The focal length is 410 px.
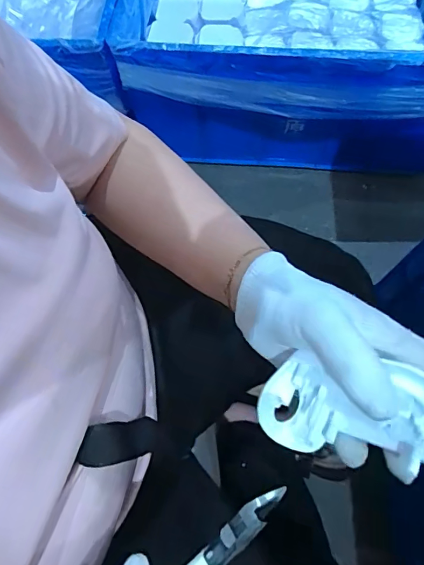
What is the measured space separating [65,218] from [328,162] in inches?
32.68

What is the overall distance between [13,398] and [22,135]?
138 mm

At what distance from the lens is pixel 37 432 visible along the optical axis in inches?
9.20

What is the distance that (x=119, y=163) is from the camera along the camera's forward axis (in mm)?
332

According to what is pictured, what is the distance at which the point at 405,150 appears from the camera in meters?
0.855

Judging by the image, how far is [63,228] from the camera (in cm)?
25.3

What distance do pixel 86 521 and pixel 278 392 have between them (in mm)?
146

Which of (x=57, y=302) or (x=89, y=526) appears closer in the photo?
(x=57, y=302)

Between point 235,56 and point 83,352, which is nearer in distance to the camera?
point 83,352

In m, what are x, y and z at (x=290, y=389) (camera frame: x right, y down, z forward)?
(0.047, 0.060, 0.263)

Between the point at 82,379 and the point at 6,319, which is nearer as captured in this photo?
the point at 6,319

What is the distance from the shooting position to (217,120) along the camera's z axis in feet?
2.655

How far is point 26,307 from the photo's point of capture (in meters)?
0.228

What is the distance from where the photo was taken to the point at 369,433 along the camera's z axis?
28.2cm

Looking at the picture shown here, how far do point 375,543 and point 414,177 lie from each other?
2.308 ft

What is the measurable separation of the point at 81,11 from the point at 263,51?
1.352 ft

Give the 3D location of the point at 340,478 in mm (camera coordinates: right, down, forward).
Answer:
(220, 317, 782)

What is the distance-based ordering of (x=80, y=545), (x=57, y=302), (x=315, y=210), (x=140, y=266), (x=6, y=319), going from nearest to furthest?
(x=6, y=319)
(x=57, y=302)
(x=80, y=545)
(x=140, y=266)
(x=315, y=210)

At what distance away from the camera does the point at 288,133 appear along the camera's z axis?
847mm

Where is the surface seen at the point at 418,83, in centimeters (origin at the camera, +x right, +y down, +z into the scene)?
(35.7, -34.3, 63.6)

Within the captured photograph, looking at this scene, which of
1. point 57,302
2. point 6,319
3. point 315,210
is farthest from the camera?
point 315,210

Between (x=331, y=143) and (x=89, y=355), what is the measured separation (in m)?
0.784

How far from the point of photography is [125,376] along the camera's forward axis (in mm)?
336
